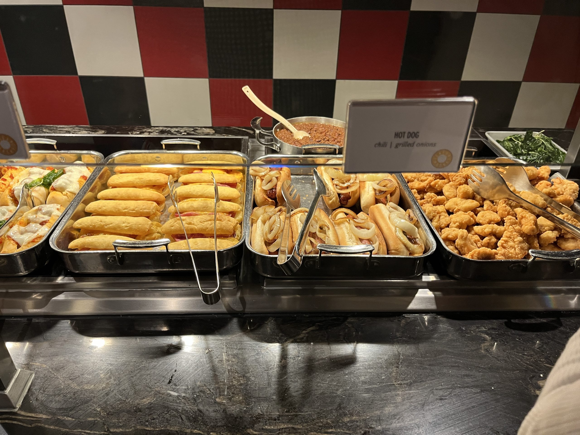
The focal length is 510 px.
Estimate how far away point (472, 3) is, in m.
1.305
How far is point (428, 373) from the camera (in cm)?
88.7
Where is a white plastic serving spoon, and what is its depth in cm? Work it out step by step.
Location: (274, 114)
Opposite edges: (242, 88), (305, 137)
Size in the image = √((305 − 242)² + (137 − 88)²) = 80 px
Physical size ≈ 15.9 cm
Depth = focal length × physical size / size in the image = 510 × 15.9 / 80 = 101.4 cm
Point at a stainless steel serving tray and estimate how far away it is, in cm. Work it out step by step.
Location: (141, 256)
Opposite edges: (52, 247), (243, 226)
Size in the image = √((243 − 52)² + (247 − 226)²) = 192 px
Physical size ≈ 35.3 cm
Depth = focal length × physical size / size in the image = 510 × 35.3 / 192 = 93.8 cm
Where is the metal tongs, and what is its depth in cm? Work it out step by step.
Location: (216, 291)
Opposite edges: (170, 177), (213, 303)
Size in the image = √((213 − 170)² + (303 − 177)²) = 133 px
Physical size ≈ 22.4 cm
Depth = focal length × physical size / size in the image = 510 × 22.4 / 133 = 85.9 cm
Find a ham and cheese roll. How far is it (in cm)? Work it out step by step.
Location: (124, 209)
Opposite edges: (85, 207), (158, 210)
Size in the image = √((158 − 85)² + (210 − 207)²) = 73 px
Physical size ≈ 14.7 cm
Depth = focal length × physical size / size in the image = 510 × 14.7 / 73 = 102.7 cm
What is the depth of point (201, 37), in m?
1.340
